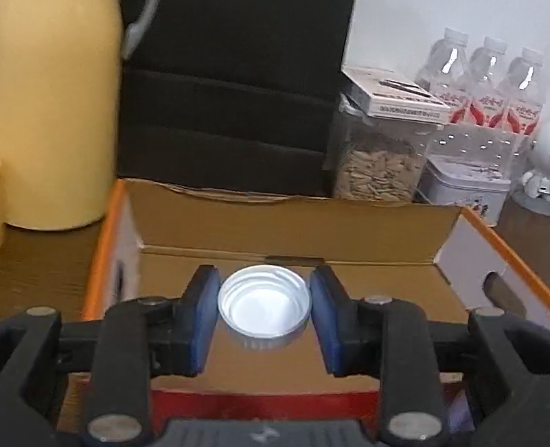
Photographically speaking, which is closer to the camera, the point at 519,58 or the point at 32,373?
the point at 32,373

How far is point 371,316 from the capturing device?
0.109 metres

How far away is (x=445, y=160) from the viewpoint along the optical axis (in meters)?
0.622

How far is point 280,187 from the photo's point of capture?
0.586 meters

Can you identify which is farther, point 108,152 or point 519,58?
point 519,58

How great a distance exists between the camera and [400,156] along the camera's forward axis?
569 mm

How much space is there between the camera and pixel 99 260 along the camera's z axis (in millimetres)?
305

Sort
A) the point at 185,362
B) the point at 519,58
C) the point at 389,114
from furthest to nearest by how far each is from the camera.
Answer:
the point at 519,58, the point at 389,114, the point at 185,362

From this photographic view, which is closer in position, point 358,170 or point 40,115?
point 40,115

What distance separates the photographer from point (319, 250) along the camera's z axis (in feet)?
1.556

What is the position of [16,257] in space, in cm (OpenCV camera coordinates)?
(-21.9, 3.4, 39.9)

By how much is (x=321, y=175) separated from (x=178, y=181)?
0.171 m

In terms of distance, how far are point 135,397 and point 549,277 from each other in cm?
55.7

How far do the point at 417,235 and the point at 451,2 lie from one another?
1.102 feet

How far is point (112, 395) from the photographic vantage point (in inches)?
2.79

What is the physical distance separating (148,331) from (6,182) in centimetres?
37.5

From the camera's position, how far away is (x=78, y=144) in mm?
421

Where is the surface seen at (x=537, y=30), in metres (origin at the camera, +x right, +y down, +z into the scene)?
(0.376, -0.262, 0.623)

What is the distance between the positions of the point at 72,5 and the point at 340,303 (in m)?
0.362

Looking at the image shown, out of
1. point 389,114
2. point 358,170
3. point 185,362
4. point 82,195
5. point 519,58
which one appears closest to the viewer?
point 185,362

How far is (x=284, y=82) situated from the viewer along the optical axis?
1.750ft

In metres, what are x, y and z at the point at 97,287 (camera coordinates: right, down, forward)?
(-0.101, 0.038, 0.281)

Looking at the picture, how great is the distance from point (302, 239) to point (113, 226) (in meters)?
0.182
